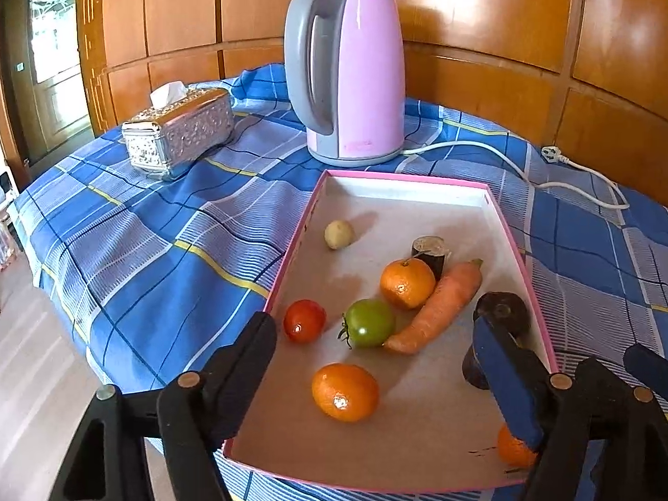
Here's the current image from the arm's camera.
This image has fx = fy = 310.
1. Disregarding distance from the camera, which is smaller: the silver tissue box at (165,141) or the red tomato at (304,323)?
red tomato
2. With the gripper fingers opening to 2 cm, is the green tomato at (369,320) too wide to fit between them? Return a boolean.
true
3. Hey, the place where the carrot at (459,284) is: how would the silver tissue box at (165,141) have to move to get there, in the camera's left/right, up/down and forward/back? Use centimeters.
35.6 to the right, then 16.5 down, then 13.6 back
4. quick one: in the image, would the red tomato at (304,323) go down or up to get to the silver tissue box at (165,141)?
up
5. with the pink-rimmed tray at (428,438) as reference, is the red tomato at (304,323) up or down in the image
up
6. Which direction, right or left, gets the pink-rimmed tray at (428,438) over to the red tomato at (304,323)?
left
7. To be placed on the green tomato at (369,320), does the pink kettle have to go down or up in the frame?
down
